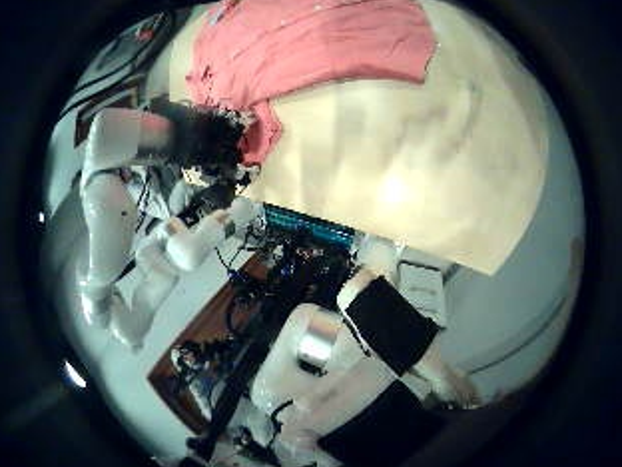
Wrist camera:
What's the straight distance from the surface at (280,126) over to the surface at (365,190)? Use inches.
About 8.9 in.
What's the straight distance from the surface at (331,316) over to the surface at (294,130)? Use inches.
About 13.9 in.
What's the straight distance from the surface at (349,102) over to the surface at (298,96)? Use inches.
About 4.1 in.
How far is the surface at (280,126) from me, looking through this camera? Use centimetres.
About 27.3 cm.
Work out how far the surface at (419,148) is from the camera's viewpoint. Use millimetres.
About 196 mm.
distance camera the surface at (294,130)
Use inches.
About 10.7 in.
